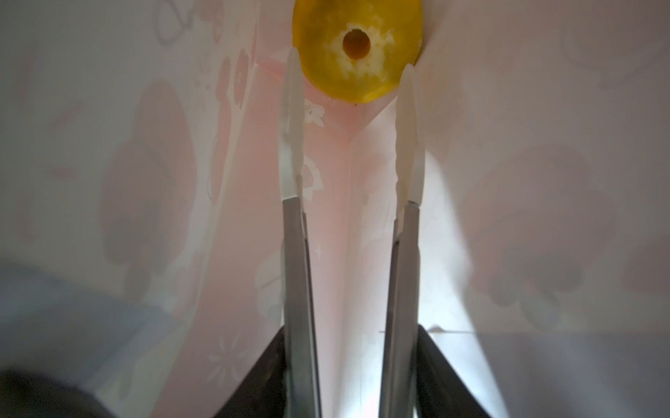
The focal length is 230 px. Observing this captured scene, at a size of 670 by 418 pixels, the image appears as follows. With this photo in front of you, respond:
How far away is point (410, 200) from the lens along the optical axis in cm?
10.8

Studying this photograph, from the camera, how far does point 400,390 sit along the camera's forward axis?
0.07 m

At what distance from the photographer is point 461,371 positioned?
0.390ft

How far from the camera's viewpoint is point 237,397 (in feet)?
0.20

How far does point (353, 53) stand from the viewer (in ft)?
0.55

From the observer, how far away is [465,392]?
66 millimetres

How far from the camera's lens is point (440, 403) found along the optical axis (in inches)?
2.70

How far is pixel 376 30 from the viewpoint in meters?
0.16

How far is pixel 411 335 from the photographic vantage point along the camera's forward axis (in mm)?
83
